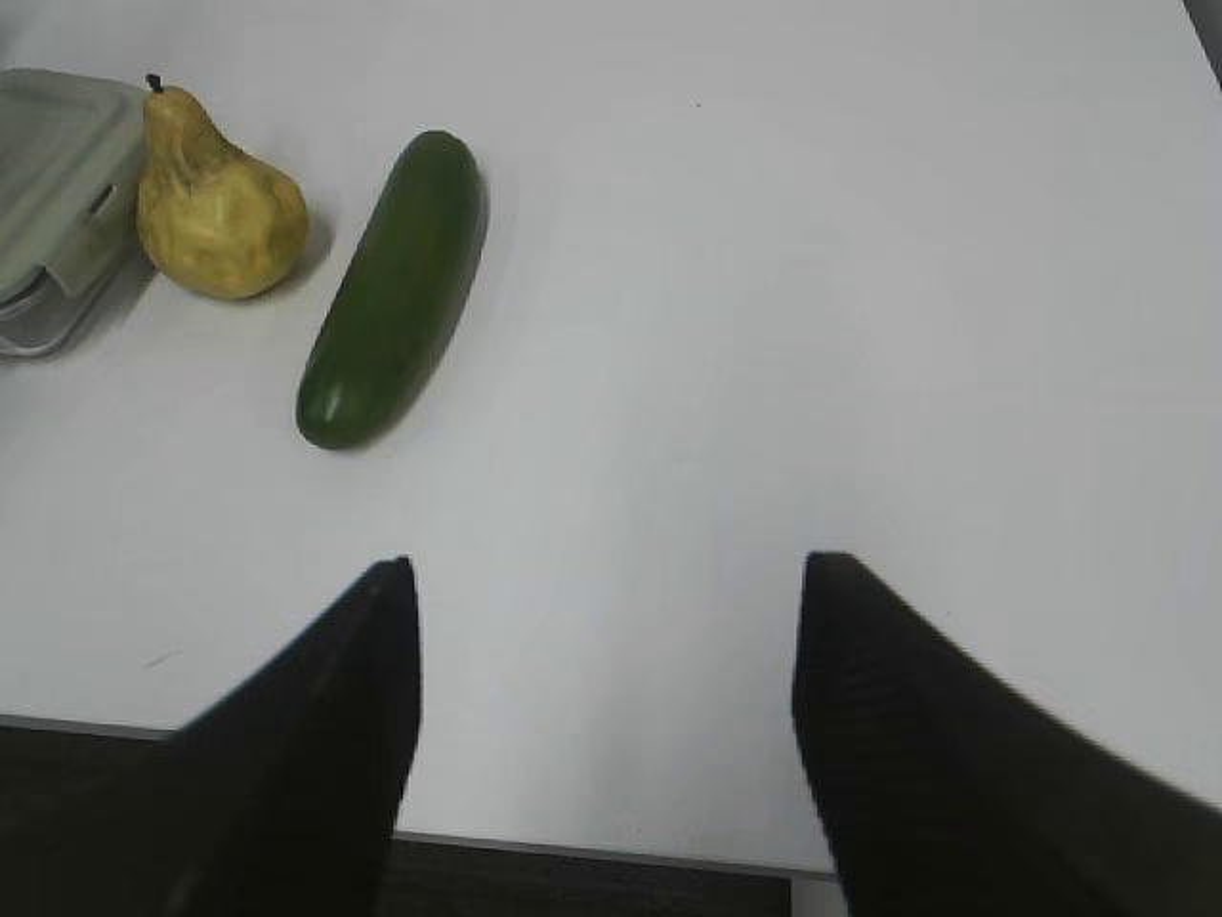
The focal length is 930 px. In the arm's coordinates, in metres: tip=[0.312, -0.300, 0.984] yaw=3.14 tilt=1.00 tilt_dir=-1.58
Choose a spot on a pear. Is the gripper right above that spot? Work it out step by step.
Pear: at (216, 201)
Where the gripper would land: (595, 880)
Gap right in the image ≈ -0.163 m
Gap up in the image ≈ 0.266 m
Image right, in the arm's axes = (cos(yaw), sin(yaw)) = (cos(3.14), sin(3.14)) = (-1.000, 0.002)
Image up, in the arm's axes = (-sin(yaw), cos(yaw)) = (-0.002, -1.000)
Move = gap right * image right + gap up * image up = -0.163 * (-1.000, 0.002) + 0.266 * (-0.002, -1.000) = (0.162, -0.266) m
Target = tip + move = (0.312, -0.300) + (0.162, -0.266) = (0.474, -0.566) m
Length of the move = sqrt(0.162^2 + (-0.266)^2) = 0.311 m
Lined up (within 0.02 m)? 0.311 >= 0.02, so no
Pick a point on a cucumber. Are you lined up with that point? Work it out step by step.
Cucumber: at (396, 287)
Where the gripper would land: (595, 880)
Gap right in the image ≈ -0.085 m
Gap up in the image ≈ 0.233 m
Image right, in the arm's axes = (cos(yaw), sin(yaw)) = (cos(3.14), sin(3.14)) = (-1.000, 0.002)
Image up, in the arm's axes = (-sin(yaw), cos(yaw)) = (-0.002, -1.000)
Move = gap right * image right + gap up * image up = -0.085 * (-1.000, 0.002) + 0.233 * (-0.002, -1.000) = (0.085, -0.233) m
Target = tip + move = (0.312, -0.300) + (0.085, -0.233) = (0.397, -0.533) m
Length of the move = sqrt(0.085^2 + (-0.233)^2) = 0.248 m
Lined up (within 0.02 m)? 0.248 >= 0.02, so no
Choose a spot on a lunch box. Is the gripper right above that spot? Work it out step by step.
Lunch box: at (58, 172)
Where the gripper would land: (595, 880)
Gap right in the image ≈ -0.231 m
Gap up in the image ≈ 0.277 m
Image right, in the arm's axes = (cos(yaw), sin(yaw)) = (cos(3.14), sin(3.14)) = (-1.000, 0.002)
Image up, in the arm's axes = (-sin(yaw), cos(yaw)) = (-0.002, -1.000)
Move = gap right * image right + gap up * image up = -0.231 * (-1.000, 0.002) + 0.277 * (-0.002, -1.000) = (0.230, -0.277) m
Target = tip + move = (0.312, -0.300) + (0.230, -0.277) = (0.542, -0.577) m
Length of the move = sqrt(0.230^2 + (-0.277)^2) = 0.360 m
Lined up (within 0.02 m)? 0.360 >= 0.02, so no
